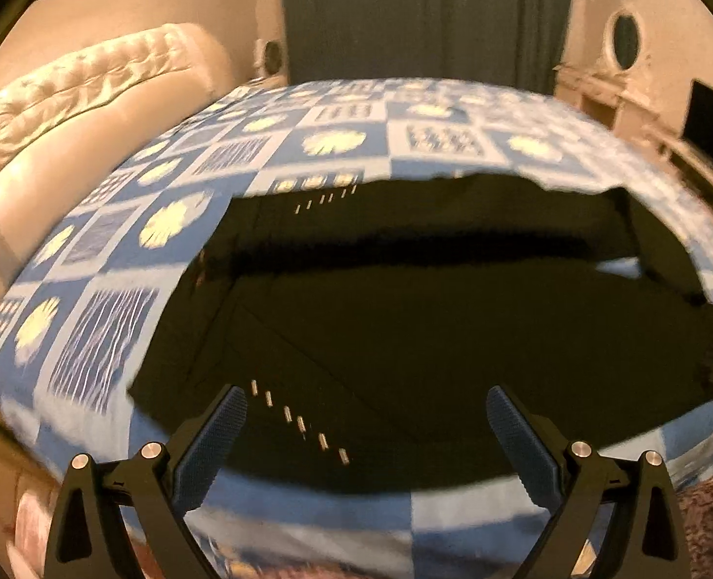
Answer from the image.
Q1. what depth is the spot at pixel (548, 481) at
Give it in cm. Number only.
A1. 5.6

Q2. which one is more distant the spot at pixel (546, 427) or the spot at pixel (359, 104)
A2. spot at pixel (359, 104)

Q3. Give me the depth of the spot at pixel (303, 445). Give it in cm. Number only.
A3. 16.8

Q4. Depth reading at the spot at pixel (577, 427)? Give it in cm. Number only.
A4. 15.0

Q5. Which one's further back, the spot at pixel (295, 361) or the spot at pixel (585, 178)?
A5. spot at pixel (585, 178)

